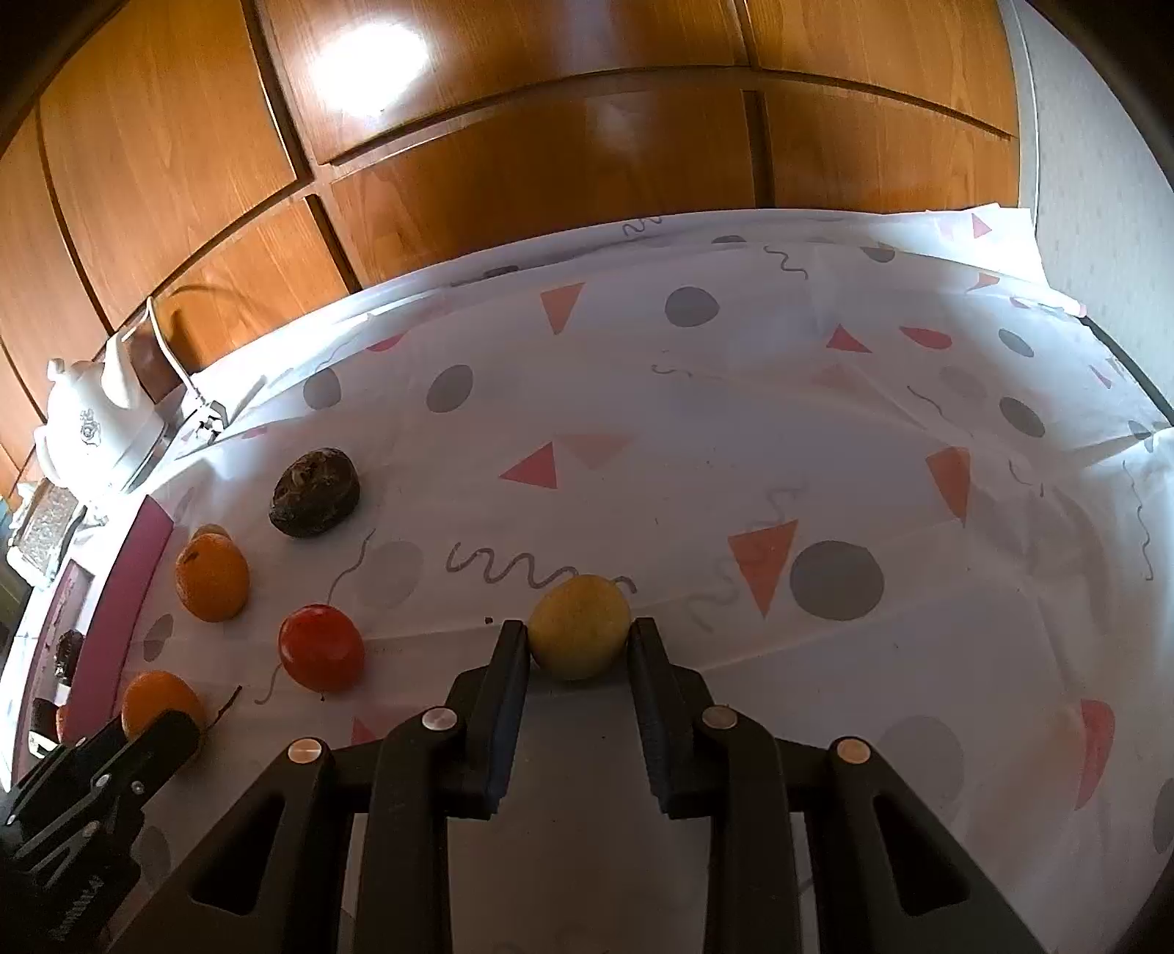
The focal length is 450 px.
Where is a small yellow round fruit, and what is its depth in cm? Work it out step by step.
Position in the image: (580, 621)
Opposite edges: (548, 671), (610, 580)
Apparent size = √((610 − 548)² + (671 − 580)²) = 110 px
True size ≈ 2.9 cm
Depth = focal length × true size ÷ apparent size = 450 × 2.9 ÷ 110 = 11.9 cm
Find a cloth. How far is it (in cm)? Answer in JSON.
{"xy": [878, 488], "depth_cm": 13.6}
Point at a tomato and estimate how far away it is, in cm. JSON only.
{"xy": [320, 643], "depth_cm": 11.7}
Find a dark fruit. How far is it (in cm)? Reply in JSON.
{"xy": [315, 494], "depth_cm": 17.3}
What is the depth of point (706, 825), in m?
0.085
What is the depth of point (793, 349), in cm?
20.1
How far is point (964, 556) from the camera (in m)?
0.109
